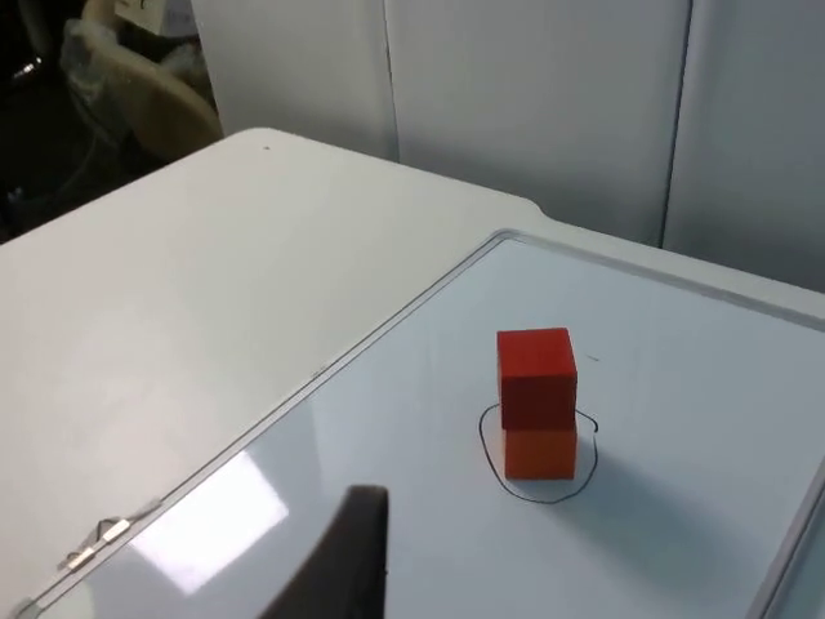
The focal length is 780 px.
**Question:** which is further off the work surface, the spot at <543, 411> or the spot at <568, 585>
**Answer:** spot at <543, 411>

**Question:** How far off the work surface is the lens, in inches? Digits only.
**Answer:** 17.0

